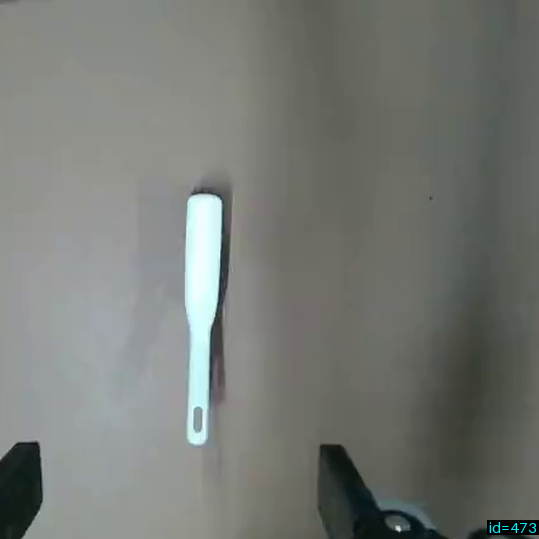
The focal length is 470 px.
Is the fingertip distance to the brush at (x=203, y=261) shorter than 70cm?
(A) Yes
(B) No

A

